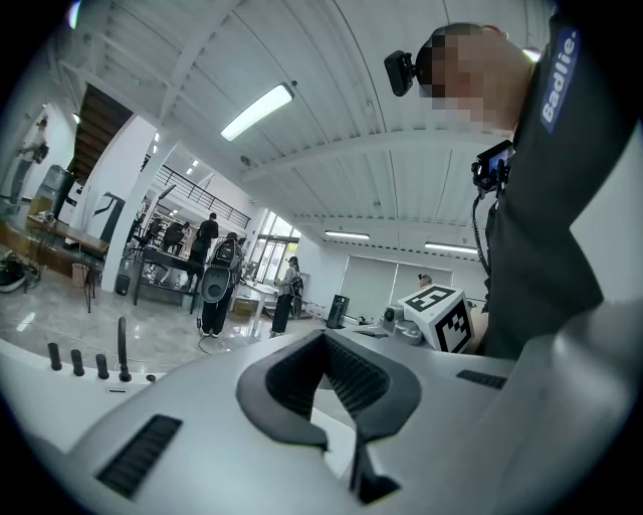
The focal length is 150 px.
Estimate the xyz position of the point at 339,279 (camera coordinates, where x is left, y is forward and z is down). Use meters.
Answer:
(-0.571, 5.162, 0.790)

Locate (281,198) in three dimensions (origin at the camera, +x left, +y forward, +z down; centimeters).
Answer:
(100.7, 356.1, -142.7)

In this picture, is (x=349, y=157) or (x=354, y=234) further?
(x=354, y=234)

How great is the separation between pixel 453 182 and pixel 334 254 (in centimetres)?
416.3

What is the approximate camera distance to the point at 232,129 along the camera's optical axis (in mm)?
1378

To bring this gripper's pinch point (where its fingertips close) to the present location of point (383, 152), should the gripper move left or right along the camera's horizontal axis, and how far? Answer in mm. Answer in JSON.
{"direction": "right", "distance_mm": 760}

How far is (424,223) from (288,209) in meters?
3.37

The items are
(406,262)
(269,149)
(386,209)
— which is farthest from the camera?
(406,262)

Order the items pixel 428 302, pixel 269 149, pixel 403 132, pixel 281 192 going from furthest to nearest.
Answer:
pixel 281 192 > pixel 269 149 > pixel 403 132 > pixel 428 302

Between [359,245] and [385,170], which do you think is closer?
[385,170]

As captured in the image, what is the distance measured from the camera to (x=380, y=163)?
71.23 inches

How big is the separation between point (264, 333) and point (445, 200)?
157.22 inches

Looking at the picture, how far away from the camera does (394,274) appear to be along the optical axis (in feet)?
15.09

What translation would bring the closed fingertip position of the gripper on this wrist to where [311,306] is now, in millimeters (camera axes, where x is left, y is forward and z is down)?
(386, 5175, 1747)

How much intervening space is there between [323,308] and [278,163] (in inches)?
175.82

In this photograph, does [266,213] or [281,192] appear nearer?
[281,192]

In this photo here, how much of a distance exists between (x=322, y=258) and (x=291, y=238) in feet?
4.26

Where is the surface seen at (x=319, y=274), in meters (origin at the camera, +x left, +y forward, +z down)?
(0.091, 5.479, 0.652)

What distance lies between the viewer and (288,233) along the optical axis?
17.879 feet

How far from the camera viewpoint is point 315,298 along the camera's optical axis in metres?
5.38

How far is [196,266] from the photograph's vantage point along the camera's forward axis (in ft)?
6.96

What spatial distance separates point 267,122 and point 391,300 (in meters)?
5.22

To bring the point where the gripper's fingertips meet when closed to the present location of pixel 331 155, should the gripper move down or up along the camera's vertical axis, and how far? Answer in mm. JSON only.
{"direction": "up", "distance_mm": 1346}

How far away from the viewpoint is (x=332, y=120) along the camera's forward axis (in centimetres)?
139.2

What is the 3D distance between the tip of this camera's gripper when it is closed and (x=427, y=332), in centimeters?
9.2

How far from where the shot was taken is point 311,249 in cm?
579.2

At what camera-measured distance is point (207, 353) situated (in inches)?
54.07
